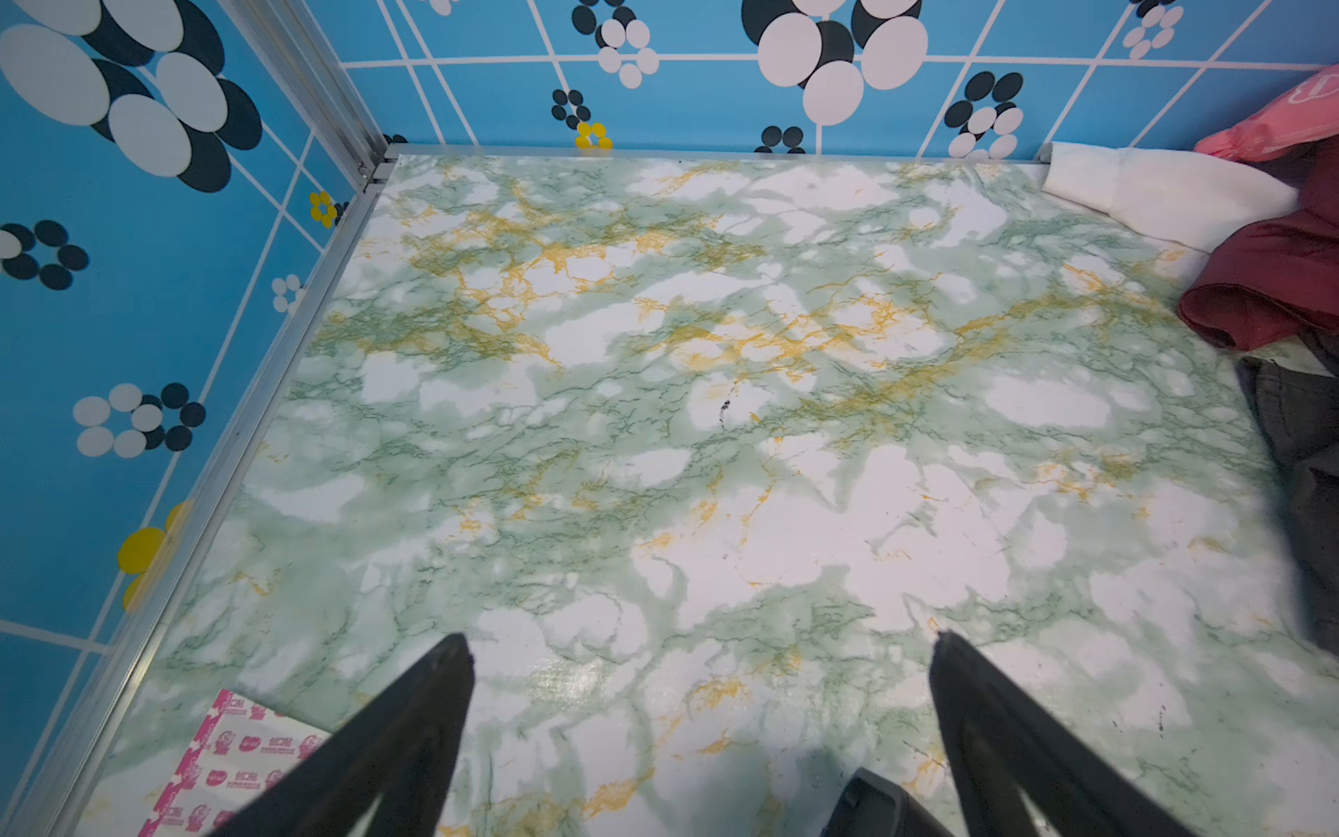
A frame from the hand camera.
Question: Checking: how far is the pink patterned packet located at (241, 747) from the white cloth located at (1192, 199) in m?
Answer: 0.760 metres

